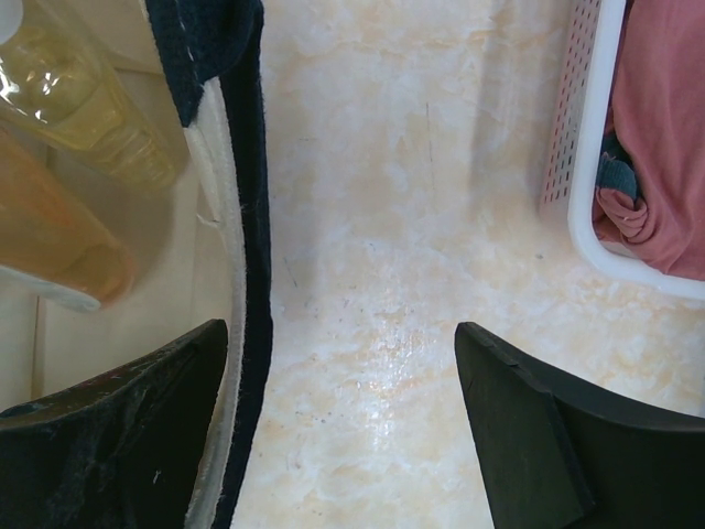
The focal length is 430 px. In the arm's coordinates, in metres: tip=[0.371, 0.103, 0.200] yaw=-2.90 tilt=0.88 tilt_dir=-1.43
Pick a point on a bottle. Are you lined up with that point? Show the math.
Bottle: at (55, 99)
Where the gripper would land if lowered straight down: (314, 293)
Gap right in the image ≈ -0.117 m
Gap up in the image ≈ 0.092 m
Image right, in the arm's axes = (cos(yaw), sin(yaw)) = (cos(-2.90), sin(-2.90)) = (-0.971, -0.239)
Image up, in the arm's axes = (-sin(yaw), cos(yaw)) = (0.239, -0.971)
Move = gap right × image right + gap up × image up = -0.117 × (-0.971, -0.239) + 0.092 × (0.239, -0.971) = (0.136, -0.061) m
Goal = tip + move = (0.371, 0.103) + (0.136, -0.061) = (0.507, 0.042) m
Length of the move = √(0.136² + (-0.061)²) = 0.149 m
Lined up (within 0.02 m)? 0.149 ≥ 0.02, so no
